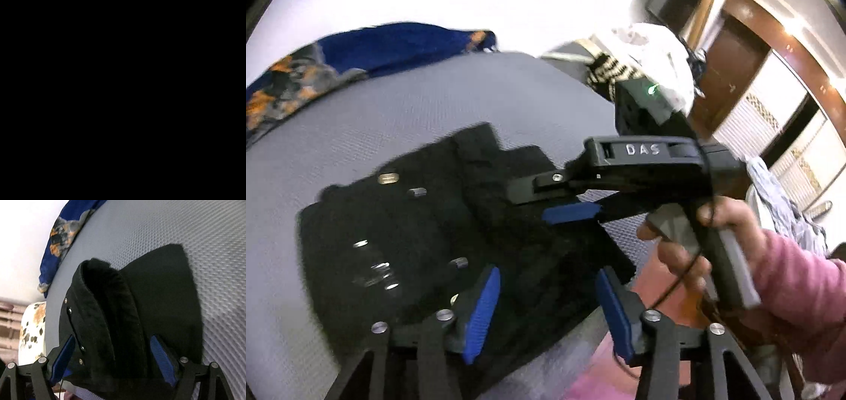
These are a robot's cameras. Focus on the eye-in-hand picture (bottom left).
estimated 3D distance, the blue patterned blanket seen at x=74, y=220 to the spotted pillow seen at x=32, y=329: 773 mm
depth reading for the pants seen at x=113, y=307: 143 mm
farther from camera (the blue patterned blanket seen at x=74, y=220 vs the spotted pillow seen at x=32, y=329): the spotted pillow
estimated depth of the spot at x=128, y=226: 184 mm
the spot at x=171, y=231 distance from lens: 121 mm
the spot at x=44, y=270 depth: 549 mm
measured depth of the spot at x=181, y=327: 97 mm
